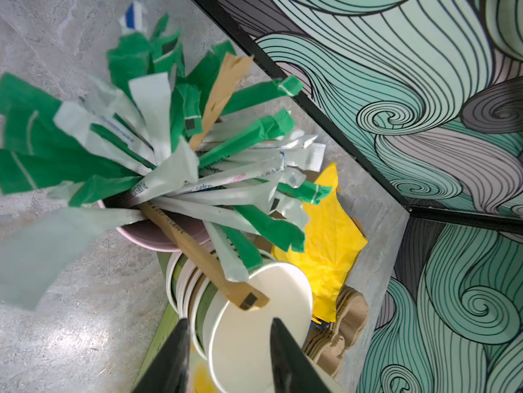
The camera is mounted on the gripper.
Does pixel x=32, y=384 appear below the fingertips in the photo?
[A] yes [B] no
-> [A]
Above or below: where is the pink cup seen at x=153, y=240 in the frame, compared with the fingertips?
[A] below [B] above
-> [B]
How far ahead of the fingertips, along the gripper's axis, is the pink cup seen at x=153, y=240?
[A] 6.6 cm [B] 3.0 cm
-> [A]
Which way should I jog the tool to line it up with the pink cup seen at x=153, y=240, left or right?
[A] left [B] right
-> [A]
